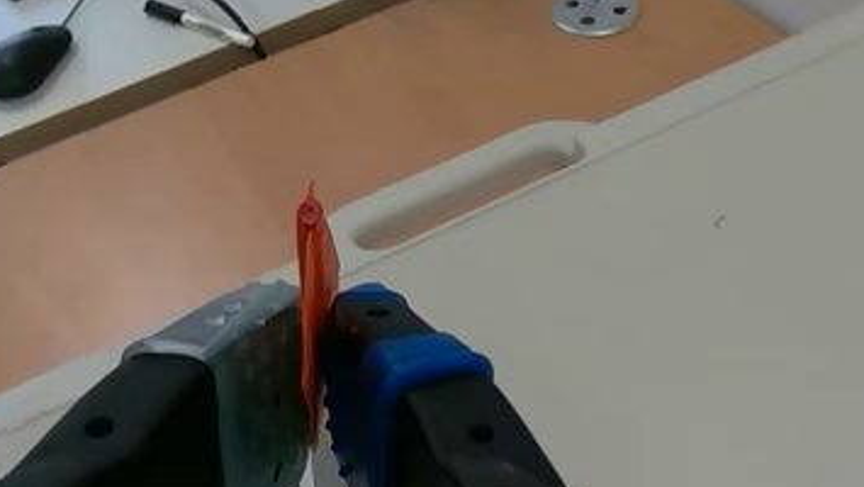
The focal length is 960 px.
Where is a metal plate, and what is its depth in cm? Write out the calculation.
Pixel: (587, 15)
Endpoints: (553, 10), (638, 10)
Apparent size = 638 - 553 = 85 px
Physical size ~ 7.2 cm
Distance from the camera = focal length * physical size / apparent size = 960 * 7.2 / 85 = 81.3 cm
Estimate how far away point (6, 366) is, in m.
0.66
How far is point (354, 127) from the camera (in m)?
0.76
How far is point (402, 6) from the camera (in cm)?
86.6
